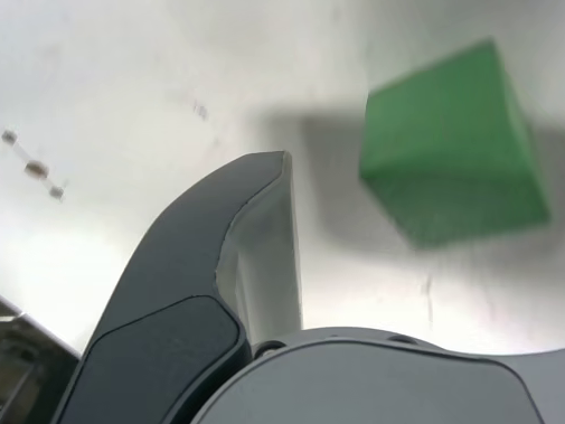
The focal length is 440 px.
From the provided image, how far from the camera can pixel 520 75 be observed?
0.13 metres

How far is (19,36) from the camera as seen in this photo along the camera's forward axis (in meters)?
0.15

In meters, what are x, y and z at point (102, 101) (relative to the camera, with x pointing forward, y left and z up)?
(0.170, 0.071, 0.044)

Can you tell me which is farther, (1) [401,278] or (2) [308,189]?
(1) [401,278]

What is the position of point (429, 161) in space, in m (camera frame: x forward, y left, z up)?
(0.103, -0.035, 0.012)

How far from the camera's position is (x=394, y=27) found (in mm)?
124

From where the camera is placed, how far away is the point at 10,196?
23.8 centimetres

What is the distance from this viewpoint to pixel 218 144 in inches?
6.91

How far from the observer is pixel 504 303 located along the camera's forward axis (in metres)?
0.22

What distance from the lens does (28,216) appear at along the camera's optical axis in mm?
251

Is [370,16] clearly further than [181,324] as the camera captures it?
Yes

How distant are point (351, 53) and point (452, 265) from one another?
11.8 cm

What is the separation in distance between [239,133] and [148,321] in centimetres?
10.8

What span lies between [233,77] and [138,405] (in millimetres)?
115

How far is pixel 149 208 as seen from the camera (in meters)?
0.22

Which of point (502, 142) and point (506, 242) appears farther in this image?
point (506, 242)
